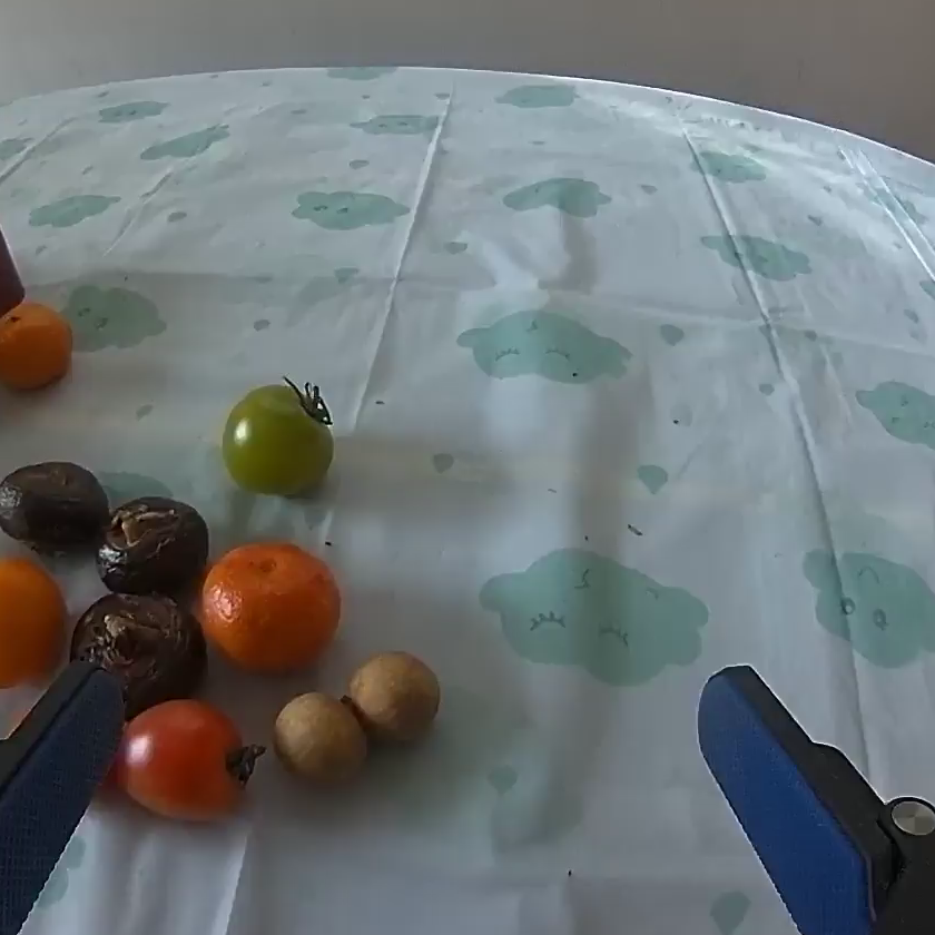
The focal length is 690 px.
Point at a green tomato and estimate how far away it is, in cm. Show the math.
Location: (278, 444)
Endpoints: (278, 384), (278, 494)
Size in the image = 494 - 384 = 110 px
Real size ≈ 3.6 cm
Depth = focal length × real size / size in the image = 690 × 3.6 / 110 = 22.6 cm
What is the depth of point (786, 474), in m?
0.237
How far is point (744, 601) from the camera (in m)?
0.203
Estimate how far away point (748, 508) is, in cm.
22.8
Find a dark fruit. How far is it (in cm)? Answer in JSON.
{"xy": [155, 540], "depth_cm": 19.7}
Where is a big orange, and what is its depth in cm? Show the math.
Location: (272, 606)
Endpoints: (200, 608), (340, 608)
Size in the image = 340 - 200 = 140 px
Real size ≈ 3.8 cm
Depth = focal length × real size / size in the image = 690 × 3.8 / 140 = 18.7 cm
